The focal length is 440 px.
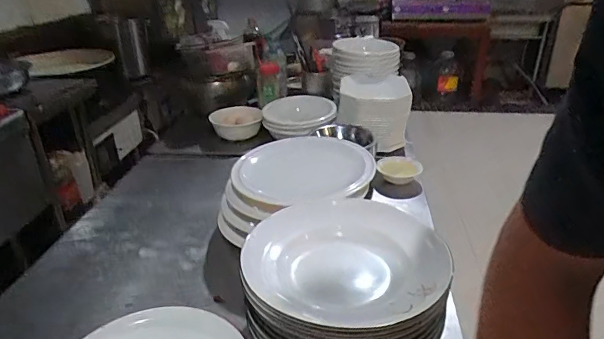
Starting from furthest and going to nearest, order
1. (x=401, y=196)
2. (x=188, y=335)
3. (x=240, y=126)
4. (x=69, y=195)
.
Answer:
1. (x=69, y=195)
2. (x=240, y=126)
3. (x=401, y=196)
4. (x=188, y=335)

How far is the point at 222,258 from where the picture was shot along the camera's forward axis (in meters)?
1.06

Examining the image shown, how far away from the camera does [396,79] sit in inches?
55.33

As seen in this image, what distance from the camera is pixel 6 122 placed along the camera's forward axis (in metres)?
1.75

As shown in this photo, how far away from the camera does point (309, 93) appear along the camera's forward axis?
1.40m

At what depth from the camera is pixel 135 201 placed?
1104 mm

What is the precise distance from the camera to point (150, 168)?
49.15 inches

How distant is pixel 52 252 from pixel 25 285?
0.434ft

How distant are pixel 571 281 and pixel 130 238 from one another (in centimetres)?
83.2

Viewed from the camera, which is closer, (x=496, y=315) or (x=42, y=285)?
(x=496, y=315)

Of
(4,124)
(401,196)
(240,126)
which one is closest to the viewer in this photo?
(401,196)

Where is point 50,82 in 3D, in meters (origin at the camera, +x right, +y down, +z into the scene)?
(-1.345, -0.466, 2.339)

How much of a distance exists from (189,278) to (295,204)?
0.25 m

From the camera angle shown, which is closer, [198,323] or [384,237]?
[198,323]

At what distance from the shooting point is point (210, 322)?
0.58 metres

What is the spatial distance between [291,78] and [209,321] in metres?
1.04

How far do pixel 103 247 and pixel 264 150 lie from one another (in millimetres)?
394

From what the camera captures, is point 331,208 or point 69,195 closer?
point 331,208

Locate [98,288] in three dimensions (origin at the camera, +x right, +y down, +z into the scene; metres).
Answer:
(-0.371, 0.217, 0.798)

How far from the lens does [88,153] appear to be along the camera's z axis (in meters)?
2.48

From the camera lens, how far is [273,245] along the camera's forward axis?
2.262 feet

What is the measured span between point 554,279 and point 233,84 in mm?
1300

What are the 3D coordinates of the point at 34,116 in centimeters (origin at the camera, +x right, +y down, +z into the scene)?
(-117.6, -23.1, 192.2)
